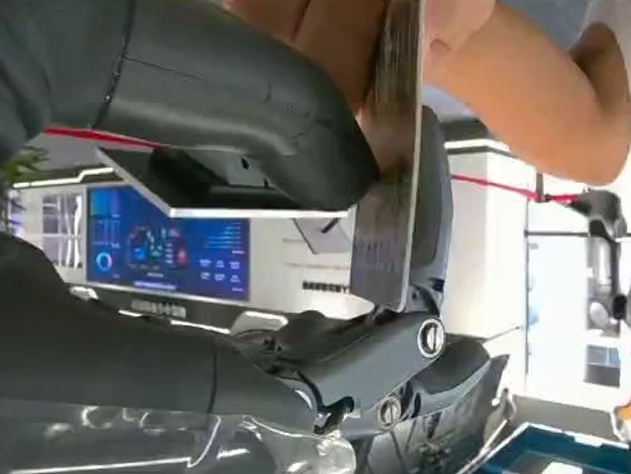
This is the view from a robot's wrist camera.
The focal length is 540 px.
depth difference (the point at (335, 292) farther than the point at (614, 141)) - 527 cm
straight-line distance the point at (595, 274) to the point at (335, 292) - 411 cm
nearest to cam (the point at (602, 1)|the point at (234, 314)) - The point at (602, 1)
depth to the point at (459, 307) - 509 cm
